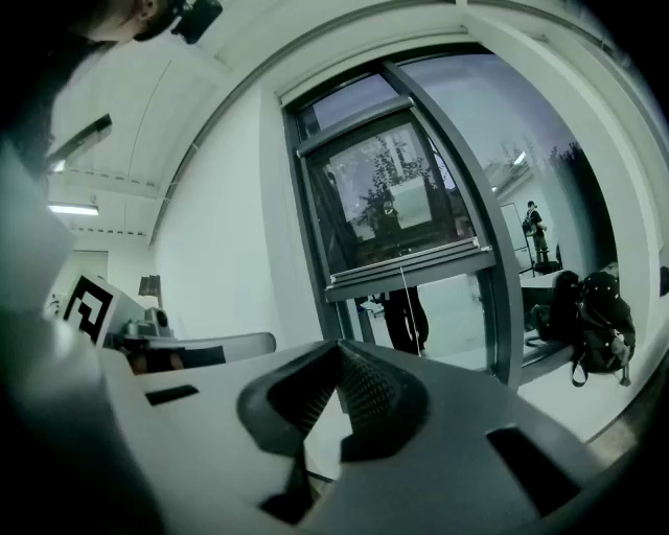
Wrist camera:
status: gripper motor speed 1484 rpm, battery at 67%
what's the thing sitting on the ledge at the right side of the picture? a backpack
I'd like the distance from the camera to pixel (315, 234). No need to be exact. 77 cm.
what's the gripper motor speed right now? 1484 rpm
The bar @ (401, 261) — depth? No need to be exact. 61 cm.
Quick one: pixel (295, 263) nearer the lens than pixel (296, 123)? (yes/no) Yes.
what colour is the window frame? the window frame is dark grey.
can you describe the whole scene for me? it's a fisheye view of a bright indoor room with white walls and a big window, with the gripper's jaws in the foreground. someone's head is partly visible at the top left, and there's a black and white square marker on the left. the window glass shows reflections of the room and a person standing.
